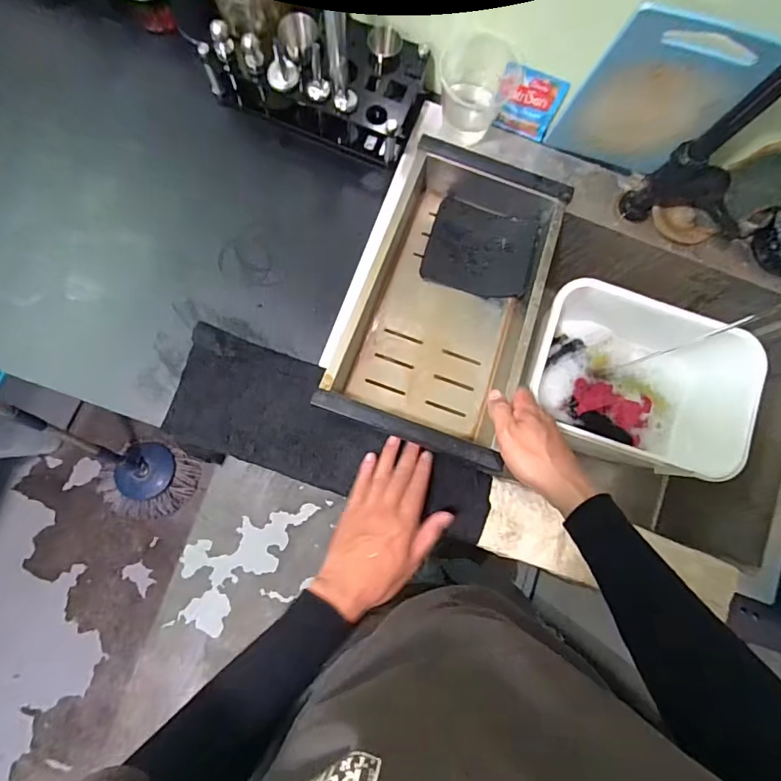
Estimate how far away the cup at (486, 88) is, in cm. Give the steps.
Endpoints: (478, 33), (478, 142)
Actual size ≈ 12.8 cm
Apparent size = 142 - 33 = 109 px
Focal length ≈ 480 px
Distance from the camera = focal length × actual size / apparent size = 480 × 12.8 / 109 = 56.4 cm
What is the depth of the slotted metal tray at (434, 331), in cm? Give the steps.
Endpoints: (501, 161), (403, 438)
Actual size ≈ 34.4 cm
Apparent size = √((501 - 403)² + (438 - 161)²) = 294 px
Distance from the camera = focal length × actual size / apparent size = 480 × 34.4 / 294 = 56.2 cm
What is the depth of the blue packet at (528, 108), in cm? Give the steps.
Endpoints: (547, 74), (517, 134)
Actual size ≈ 8.0 cm
Apparent size = √((547 - 517)² + (134 - 74)²) = 67 px
Distance from the camera = focal length × actual size / apparent size = 480 × 8.0 / 67 = 57.3 cm
